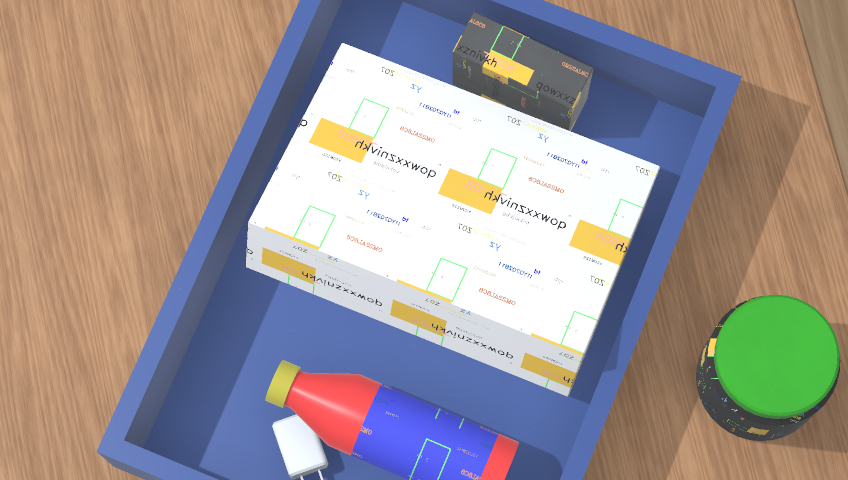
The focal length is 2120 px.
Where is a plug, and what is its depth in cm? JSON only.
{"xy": [299, 447], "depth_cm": 143.7}
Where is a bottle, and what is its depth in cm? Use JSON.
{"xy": [391, 427], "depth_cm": 140.2}
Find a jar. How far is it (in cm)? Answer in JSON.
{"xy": [768, 367], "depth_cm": 137.5}
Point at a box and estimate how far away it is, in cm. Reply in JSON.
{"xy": [520, 72], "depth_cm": 144.4}
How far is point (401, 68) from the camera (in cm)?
146.1
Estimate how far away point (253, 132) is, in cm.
143.7
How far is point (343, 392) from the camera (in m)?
1.41
